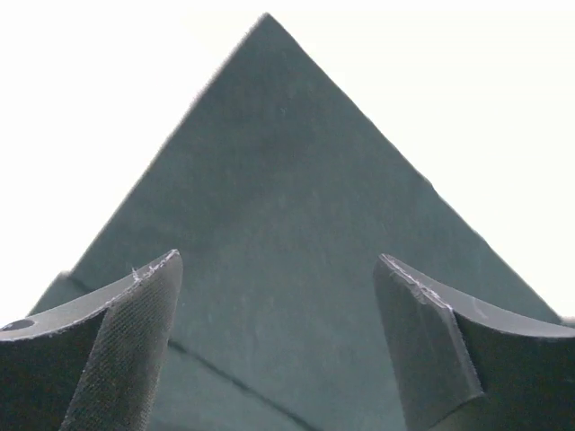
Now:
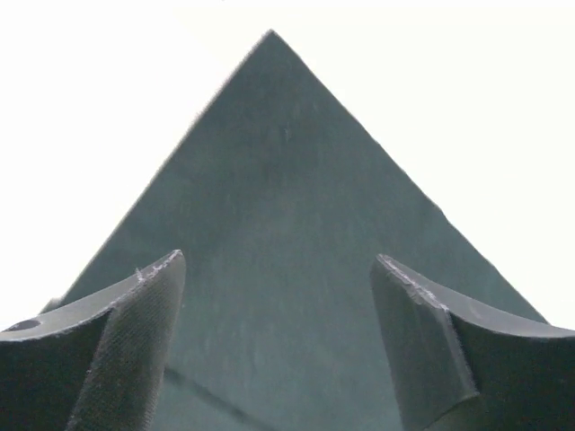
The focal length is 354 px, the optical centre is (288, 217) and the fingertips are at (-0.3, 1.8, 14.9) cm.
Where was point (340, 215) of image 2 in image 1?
[335, 191]
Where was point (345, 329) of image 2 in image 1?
[343, 301]
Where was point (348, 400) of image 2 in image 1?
[347, 372]
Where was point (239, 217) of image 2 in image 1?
[240, 193]
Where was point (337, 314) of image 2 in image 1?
[335, 287]
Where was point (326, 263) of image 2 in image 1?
[323, 237]
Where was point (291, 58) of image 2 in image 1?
[287, 41]
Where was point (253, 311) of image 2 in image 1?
[254, 284]
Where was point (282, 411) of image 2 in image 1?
[283, 384]
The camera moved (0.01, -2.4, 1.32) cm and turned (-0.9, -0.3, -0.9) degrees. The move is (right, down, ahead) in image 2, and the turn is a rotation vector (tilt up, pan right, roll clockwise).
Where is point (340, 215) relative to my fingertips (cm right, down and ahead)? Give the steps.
Match in image 1: (335, 191)
Lens distortion: small
Corrected for the turn = (335, 191) rotated by (0.9, 0.3, 0.9) degrees = (337, 186)
Shift in y = 186 − 215 = -29 px
Pixels from centre = 186 − 217 = -31 px
Depth = (focal length × move down − pixels from centre × move ahead) / shift = (354 × (-2.4) − (-31) × 1.32) / (-29) = (-849.6 − (-40.92)) / (-29) = -808.68 / (-29) = 27.9 cm
Right of the camera = (x − centre x) × depth / focal length = (340 − 288) × 27.9 / 354 = 4.1 cm
Down from the camera = (y − centre y) × depth / focal length = (215 − 217) × 27.9 / 354 = -0.2 cm
From the fingertips = (right, down, depth) − fingertips = (4.1, -0.2, 27.9) − (-0.3, 1.8, 14.9) = (4.4, -2.0, 13.0) cm
Between the fingers? no
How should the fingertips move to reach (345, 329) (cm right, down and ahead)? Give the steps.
Match in image 1: (343, 301)
Lens distortion: small
Corrected for the turn = (343, 301) rotated by (0.9, 0.3, 0.9) degrees = (343, 296)
Shift in y = 296 − 329 = -33 px
Pixels from centre = 296 − 217 = 79 px
Depth = (focal length × move down − pixels from centre × move ahead) / shift = (354 × (-2.4) − 79 × 1.32) / (-33) = (-849.6 − 104.28) / (-33) = -953.88 / (-33) = 28.9 cm
Right of the camera = (x − centre x) × depth / focal length = (345 − 288) × 28.9 / 354 = 4.7 cm
Down from the camera = (y − centre y) × depth / focal length = (329 − 217) × 28.9 / 354 = 9.1 cm
From the fingertips = (right, down, depth) − fingertips = (4.7, 9.1, 28.9) − (-0.3, 1.8, 14.9) = (5.0, 7.3, 14.0) cm
Between the fingers? no
